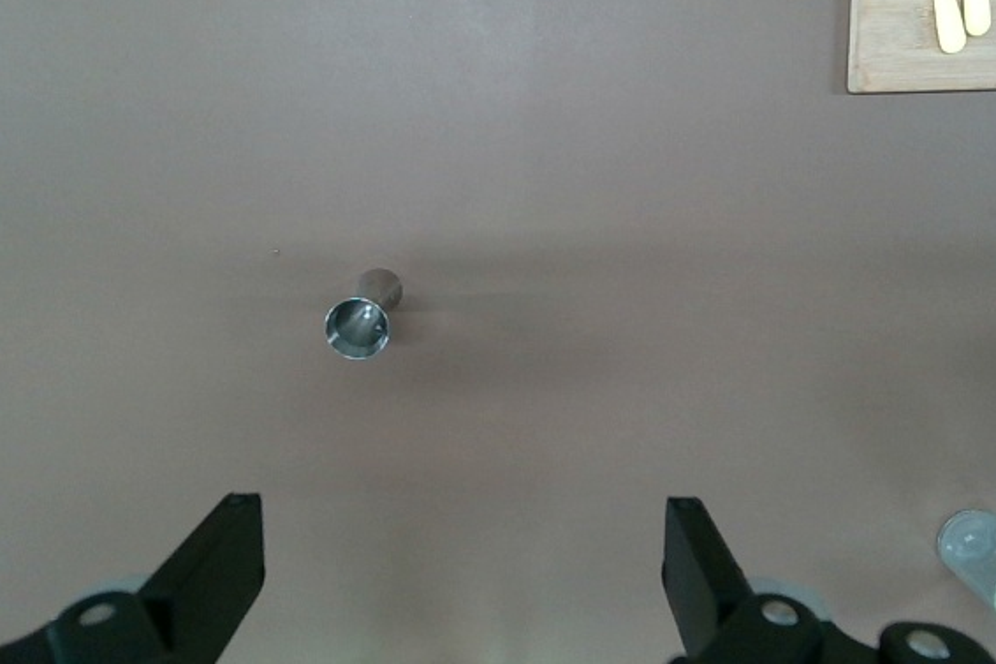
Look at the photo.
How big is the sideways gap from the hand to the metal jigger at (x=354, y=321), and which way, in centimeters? Just about 11.6 centimeters left.
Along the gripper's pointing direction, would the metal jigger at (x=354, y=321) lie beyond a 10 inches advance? yes
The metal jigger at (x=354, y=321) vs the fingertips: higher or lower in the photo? The metal jigger at (x=354, y=321) is higher in the photo.
